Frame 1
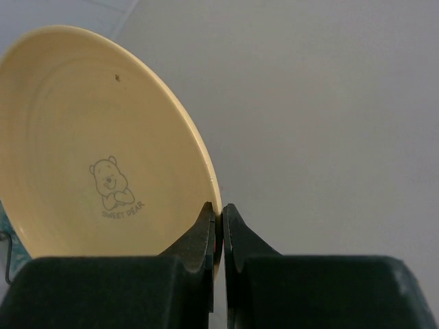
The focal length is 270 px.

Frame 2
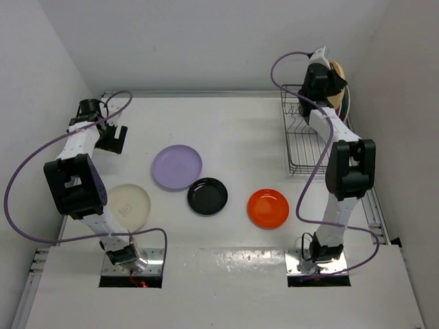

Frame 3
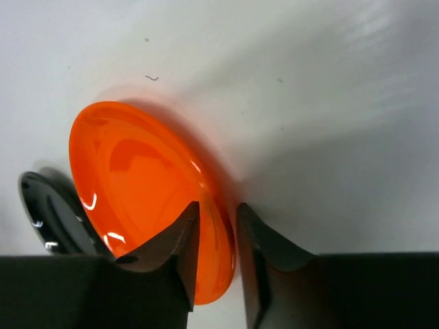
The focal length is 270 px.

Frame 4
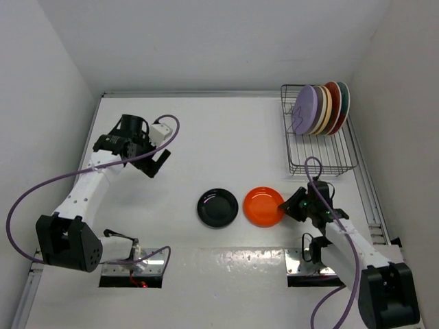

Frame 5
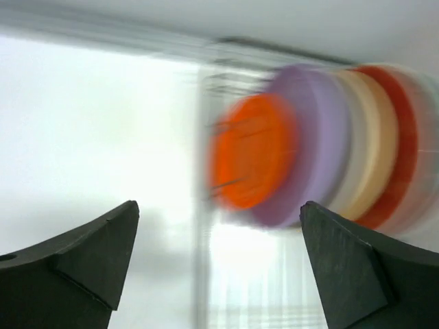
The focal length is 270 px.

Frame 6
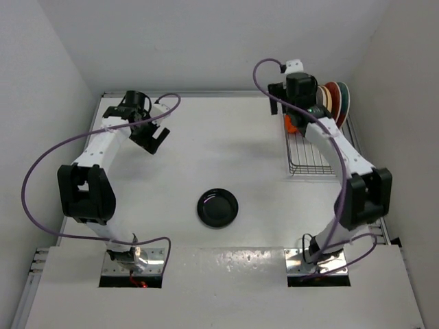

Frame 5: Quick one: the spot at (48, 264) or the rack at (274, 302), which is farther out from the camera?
The rack at (274, 302).
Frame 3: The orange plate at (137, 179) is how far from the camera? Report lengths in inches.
7.0 inches.
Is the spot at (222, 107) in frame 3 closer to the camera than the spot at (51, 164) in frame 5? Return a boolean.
True
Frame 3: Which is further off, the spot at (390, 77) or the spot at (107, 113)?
The spot at (107, 113).
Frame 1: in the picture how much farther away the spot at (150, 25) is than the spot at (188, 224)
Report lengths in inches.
8.1 inches.
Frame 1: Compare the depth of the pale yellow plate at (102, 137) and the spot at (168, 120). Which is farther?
The pale yellow plate at (102, 137).
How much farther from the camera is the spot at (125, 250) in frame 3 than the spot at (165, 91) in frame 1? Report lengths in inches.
3.3 inches.
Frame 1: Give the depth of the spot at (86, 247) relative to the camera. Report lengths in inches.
7.5 inches.
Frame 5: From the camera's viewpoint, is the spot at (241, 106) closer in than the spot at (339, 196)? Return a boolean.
False
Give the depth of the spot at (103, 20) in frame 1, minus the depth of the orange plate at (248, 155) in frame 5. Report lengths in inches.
2.1 inches.
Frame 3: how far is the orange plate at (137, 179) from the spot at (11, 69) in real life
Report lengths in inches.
6.4 inches.
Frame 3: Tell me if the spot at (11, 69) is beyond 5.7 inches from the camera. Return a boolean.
True
